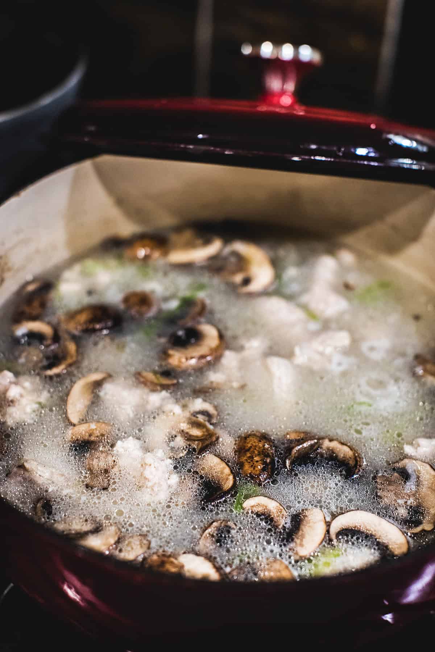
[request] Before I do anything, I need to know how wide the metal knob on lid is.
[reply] 0.041 m
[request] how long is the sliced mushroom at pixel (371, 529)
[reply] 0.038 m
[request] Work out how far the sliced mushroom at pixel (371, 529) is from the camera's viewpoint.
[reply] 0.428 m
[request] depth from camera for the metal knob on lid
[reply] 0.565 m
